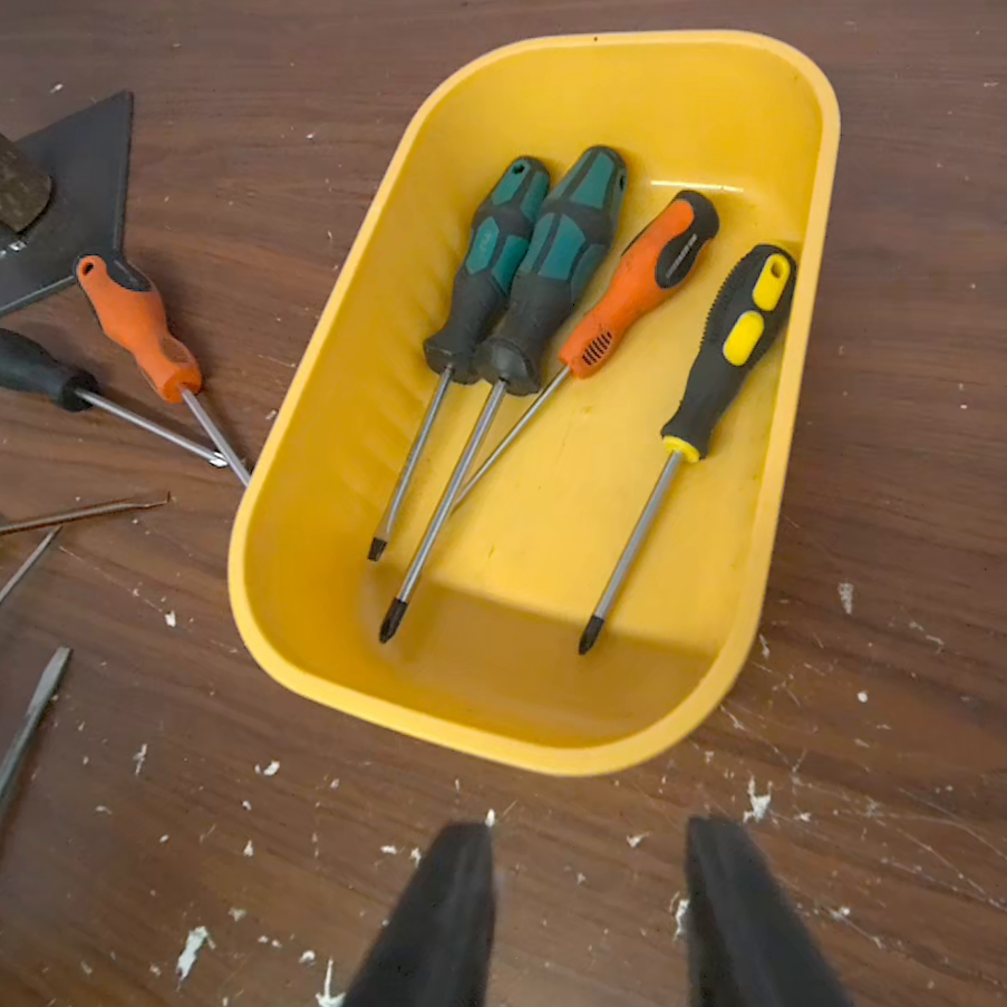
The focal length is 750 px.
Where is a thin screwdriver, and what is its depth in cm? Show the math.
Pixel: (747, 316)
Endpoints: (579, 650), (780, 248)
Span in the image = sqrt((780 - 579)^2 + (650 - 248)^2) = 449 px
Real span: about 15.6 cm
Depth = focal length * real span / span in the image = 750 * 15.6 / 449 = 26.1 cm
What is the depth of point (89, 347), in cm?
41.3
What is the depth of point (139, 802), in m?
0.287
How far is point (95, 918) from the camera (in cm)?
27.2
